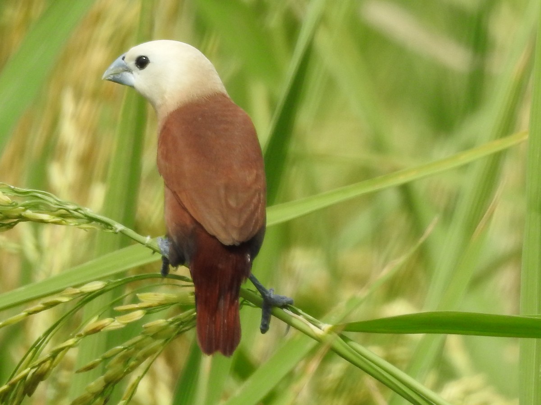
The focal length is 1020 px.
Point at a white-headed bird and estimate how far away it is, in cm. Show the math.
Location: (204, 182)
Edge pixels: (167, 40), (237, 344)
Size in the image = √((237 − 167)² + (344 − 40)²) = 312 px
Real size ≈ 10.0 cm
Depth = focal length × real size / size in the image = 1020 × 10.0 / 312 = 32.7 cm
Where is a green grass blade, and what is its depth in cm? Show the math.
Location: (386, 181)
Edge pixels: (267, 218), (524, 138)
Size in the image = √((524 − 267)² + (218 − 138)²) = 269 px
Real size ≈ 8.4 cm
Depth = focal length × real size / size in the image = 1020 × 8.4 / 269 = 31.9 cm
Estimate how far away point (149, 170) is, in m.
0.448
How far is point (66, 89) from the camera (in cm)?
41.8
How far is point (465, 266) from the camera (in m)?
0.307
